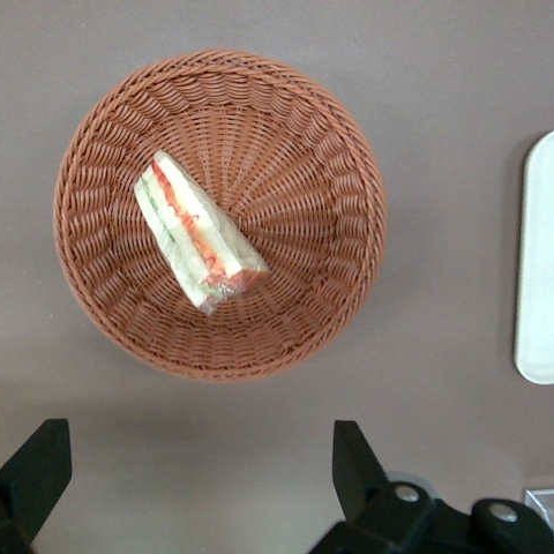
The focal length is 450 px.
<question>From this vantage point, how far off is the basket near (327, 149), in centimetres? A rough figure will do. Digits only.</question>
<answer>39</answer>
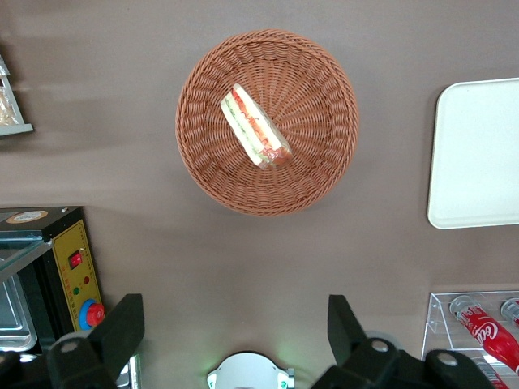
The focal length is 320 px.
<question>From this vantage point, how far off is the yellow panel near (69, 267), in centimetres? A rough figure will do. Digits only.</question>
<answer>56</answer>
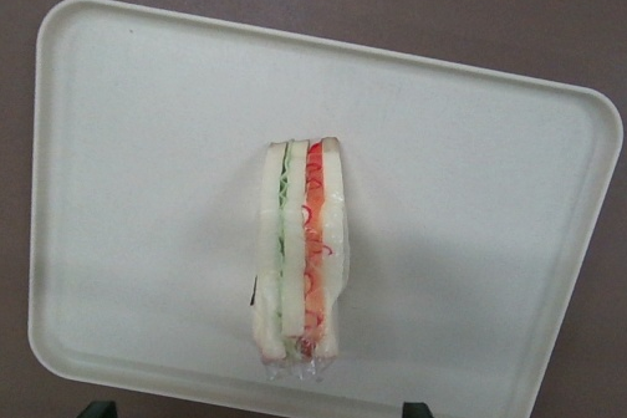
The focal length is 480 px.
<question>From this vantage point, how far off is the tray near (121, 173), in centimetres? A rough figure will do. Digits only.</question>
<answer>33</answer>
